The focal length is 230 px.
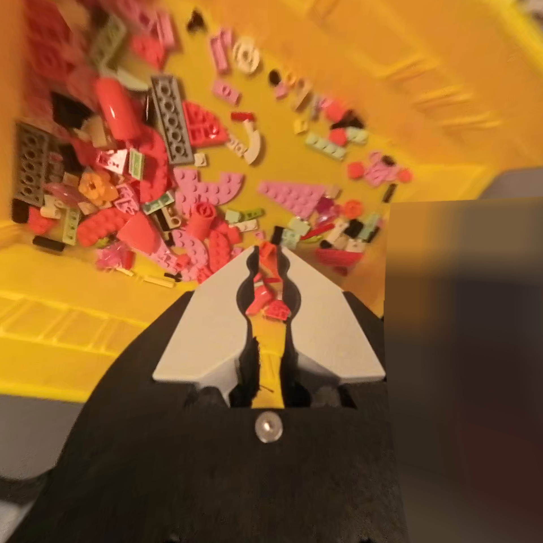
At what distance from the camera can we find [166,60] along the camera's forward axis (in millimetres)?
136

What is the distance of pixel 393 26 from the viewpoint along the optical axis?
8.9 cm

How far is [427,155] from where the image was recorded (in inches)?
6.72

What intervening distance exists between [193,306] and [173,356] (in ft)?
0.073

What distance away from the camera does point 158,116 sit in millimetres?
143

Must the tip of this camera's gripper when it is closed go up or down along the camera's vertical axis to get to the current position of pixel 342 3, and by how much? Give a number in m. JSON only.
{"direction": "up", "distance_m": 0.090}

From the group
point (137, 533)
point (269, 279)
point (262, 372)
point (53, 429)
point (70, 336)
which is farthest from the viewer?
point (53, 429)

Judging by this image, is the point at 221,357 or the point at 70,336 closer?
the point at 221,357

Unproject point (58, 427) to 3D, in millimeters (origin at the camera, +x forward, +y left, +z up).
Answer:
(265, 247, -182)

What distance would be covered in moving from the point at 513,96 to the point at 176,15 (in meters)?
0.172

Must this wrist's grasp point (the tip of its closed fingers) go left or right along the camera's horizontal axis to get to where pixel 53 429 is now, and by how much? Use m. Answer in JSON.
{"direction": "left", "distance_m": 0.253}

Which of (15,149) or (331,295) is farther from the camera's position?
(15,149)

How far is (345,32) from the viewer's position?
0.101 meters

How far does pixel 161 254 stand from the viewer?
0.603ft

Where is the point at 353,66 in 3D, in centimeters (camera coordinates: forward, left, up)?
(11.8, -4.2, 10.7)

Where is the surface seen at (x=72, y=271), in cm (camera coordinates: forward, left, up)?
(16.7, 14.6, 0.0)

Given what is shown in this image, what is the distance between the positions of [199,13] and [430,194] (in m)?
0.190

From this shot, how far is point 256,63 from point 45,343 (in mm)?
203

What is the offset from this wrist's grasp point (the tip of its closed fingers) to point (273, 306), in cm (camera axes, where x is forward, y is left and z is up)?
(7.0, -0.2, -4.9)

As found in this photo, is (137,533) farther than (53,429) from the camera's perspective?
No

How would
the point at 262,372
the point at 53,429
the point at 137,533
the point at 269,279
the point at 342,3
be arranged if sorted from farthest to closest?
1. the point at 53,429
2. the point at 269,279
3. the point at 262,372
4. the point at 342,3
5. the point at 137,533

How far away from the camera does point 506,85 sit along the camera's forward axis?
0.091 meters

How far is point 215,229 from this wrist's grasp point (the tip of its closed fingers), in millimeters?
57

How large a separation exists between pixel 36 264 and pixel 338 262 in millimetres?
234

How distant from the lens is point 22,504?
1.468 metres

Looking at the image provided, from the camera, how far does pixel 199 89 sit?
14.4cm
